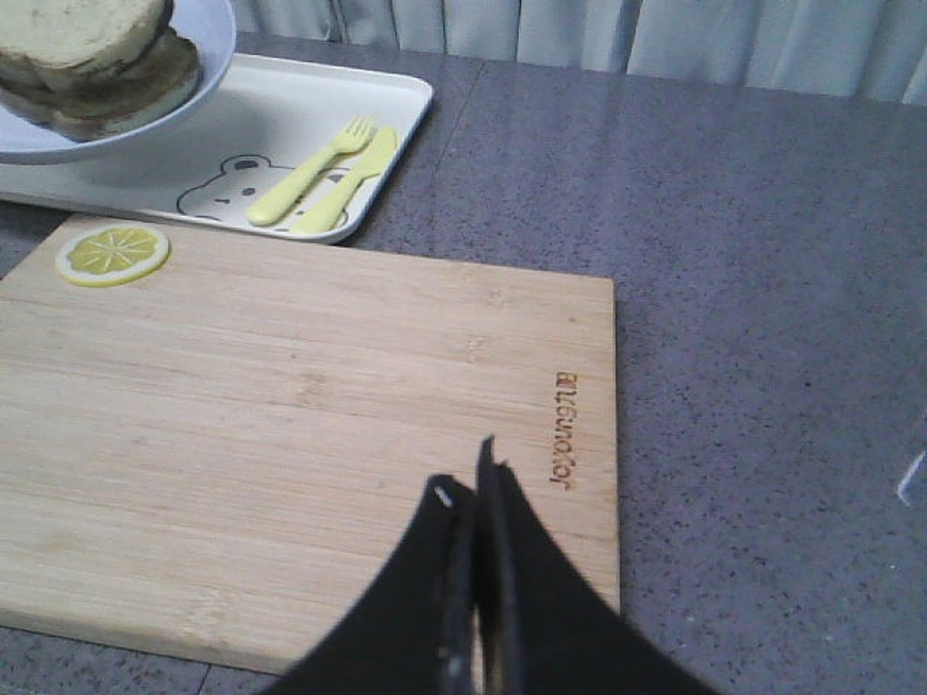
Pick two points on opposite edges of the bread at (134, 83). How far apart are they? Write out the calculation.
True span ≈ 11.4 cm
Edges: (27, 118), (198, 63)
Span in pixels = √((198 − 27)² + (118 − 63)²) = 180 px
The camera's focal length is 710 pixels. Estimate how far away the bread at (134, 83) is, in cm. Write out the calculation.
Distance from the camera = focal length × true span / span in pixels = 710 × 11.4 / 180 = 45.0 cm
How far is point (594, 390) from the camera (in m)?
0.343
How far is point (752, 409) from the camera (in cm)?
36.1
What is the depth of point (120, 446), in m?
0.307
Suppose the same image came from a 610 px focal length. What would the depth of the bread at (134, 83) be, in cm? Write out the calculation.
Distance from the camera = focal length × true span / span in pixels = 610 × 11.4 / 180 = 38.6 cm
